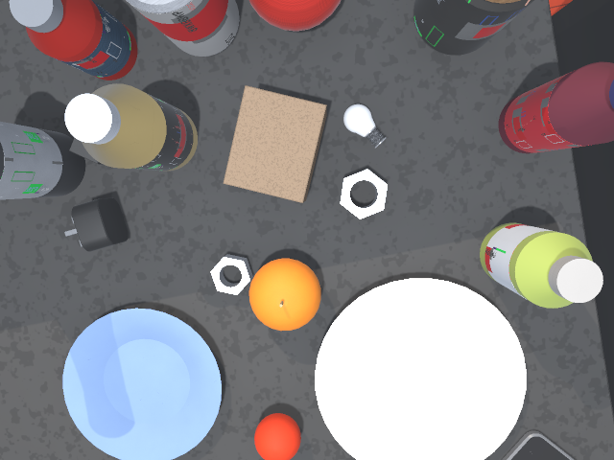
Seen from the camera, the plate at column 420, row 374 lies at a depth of 0.46 metres.
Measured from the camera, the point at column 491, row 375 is 0.45 metres away.
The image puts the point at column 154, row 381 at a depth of 0.47 metres.
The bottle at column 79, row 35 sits 0.36 metres from the camera.
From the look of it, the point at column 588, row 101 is 0.30 metres from the camera.
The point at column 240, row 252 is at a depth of 0.46 metres.
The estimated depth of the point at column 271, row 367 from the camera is 0.47 metres.
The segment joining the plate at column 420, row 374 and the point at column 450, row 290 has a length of 0.09 metres.
